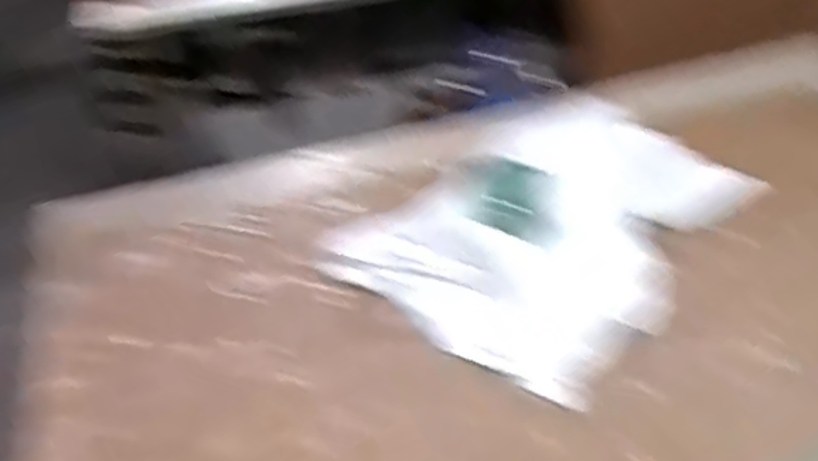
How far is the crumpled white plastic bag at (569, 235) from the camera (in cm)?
77.0
